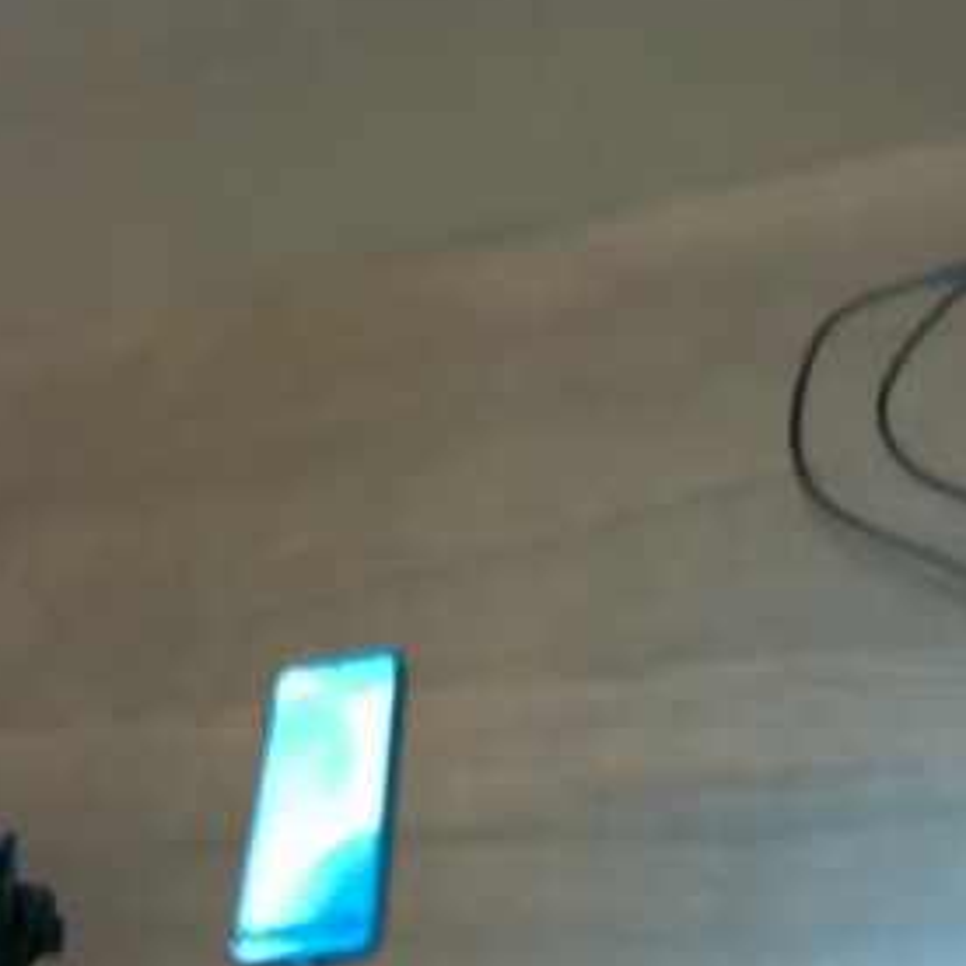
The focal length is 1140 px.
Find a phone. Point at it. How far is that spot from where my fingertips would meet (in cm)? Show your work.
Where the fingertips would meet: at (574, 902), depth: about 9.5 cm
Phone: at (313, 890), depth: about 54.4 cm
Forward = object depth - fingertip depth = 54.4 - 9.5 = 44.9 cm
Right of the fingertips: about -12.7 cm
Down from the fingertips: about 16.0 cm
Straight-line distance = sqrt(forward^2 + right^2 + down^2) = sqrt(44.9^2 + (-12.7)^2 + 16.0^2) = 49.3 cm
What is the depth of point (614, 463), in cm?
65.9
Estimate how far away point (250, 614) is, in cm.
67.5
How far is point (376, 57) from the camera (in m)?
0.735
